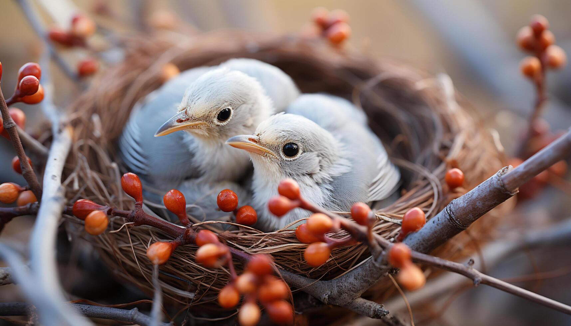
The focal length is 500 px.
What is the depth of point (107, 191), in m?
0.158
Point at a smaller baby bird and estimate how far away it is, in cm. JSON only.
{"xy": [317, 157], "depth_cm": 15.5}
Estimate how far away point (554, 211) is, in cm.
22.2
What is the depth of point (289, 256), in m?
0.139
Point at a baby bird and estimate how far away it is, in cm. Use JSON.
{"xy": [202, 121], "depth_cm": 15.8}
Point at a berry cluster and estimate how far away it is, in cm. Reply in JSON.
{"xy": [539, 48], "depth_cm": 17.1}
